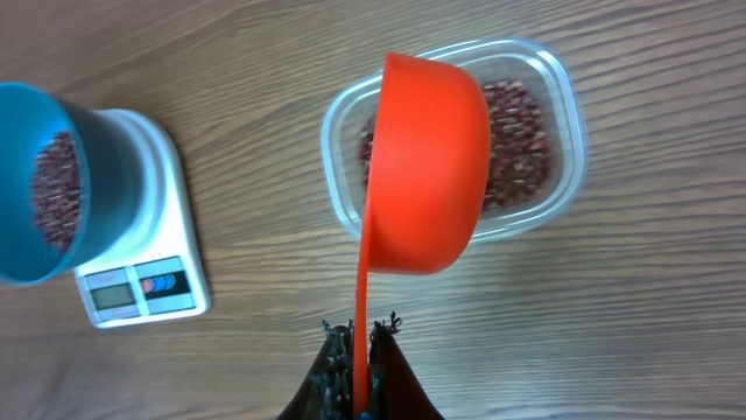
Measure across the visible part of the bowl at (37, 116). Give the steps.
Physical size ≈ 13.1 cm
Opposite edges: (71, 104), (71, 267)
Size in the image = 267 − 104 = 163 px
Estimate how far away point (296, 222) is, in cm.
34.9
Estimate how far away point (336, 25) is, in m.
0.328
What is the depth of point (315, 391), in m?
0.062
